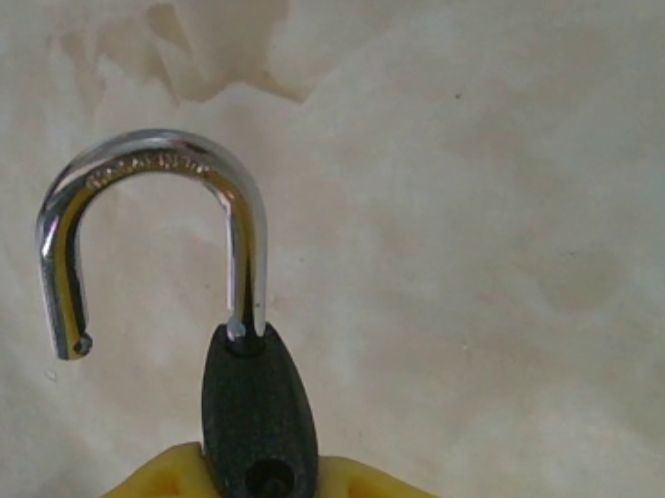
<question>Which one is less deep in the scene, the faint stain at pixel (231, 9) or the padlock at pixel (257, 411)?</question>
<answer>Closer: the padlock</answer>
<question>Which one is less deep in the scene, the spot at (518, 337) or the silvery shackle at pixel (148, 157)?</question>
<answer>Closer: the silvery shackle at pixel (148, 157)</answer>
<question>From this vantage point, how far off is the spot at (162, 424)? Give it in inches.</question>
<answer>7.0 in.</answer>
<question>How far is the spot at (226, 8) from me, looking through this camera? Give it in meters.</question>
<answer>0.133 m or so.</answer>
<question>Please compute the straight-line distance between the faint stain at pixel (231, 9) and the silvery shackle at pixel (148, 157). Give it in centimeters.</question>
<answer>6.7 cm</answer>
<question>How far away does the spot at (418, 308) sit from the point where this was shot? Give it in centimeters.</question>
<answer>Depth: 12.2 cm.</answer>
